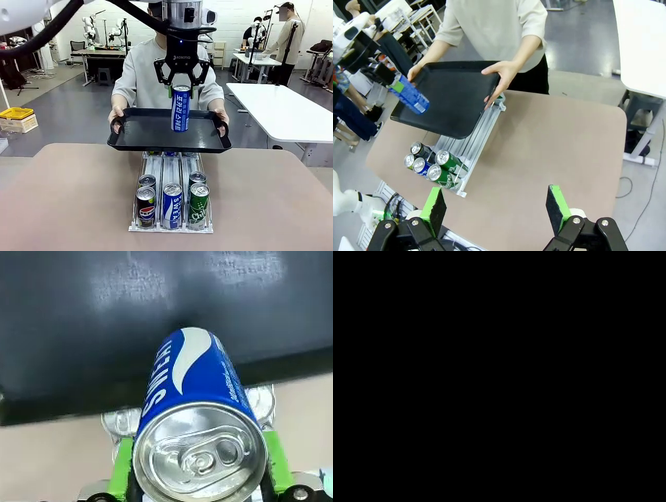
> How distant is the can at [194, 431] from point [284, 475]?
A: 3.6 centimeters
B: 0.5 centimeters
C: 1.9 centimeters
D: 1.0 centimeters
A
> How distant is point [130, 258] from point [59, 445]?
A: 22.3 centimeters
B: 38.0 centimeters
C: 13.1 centimeters
B
> How distant is point [115, 293] from point [252, 461]?
A: 14.8 centimeters
B: 23.2 centimeters
B
> How distant is point [255, 410] from point [222, 398]?
A: 57.0 centimeters
B: 27.2 centimeters
B
> Give me the depth of point [222, 398].
A: 6.9 centimeters
B: 12.7 centimeters
C: 42.1 centimeters
D: 23.1 centimeters
B
> Can you tell me whether point [255, 410] or point [284, 475] is closer to the camera?
A: point [255, 410]
B: point [284, 475]
B
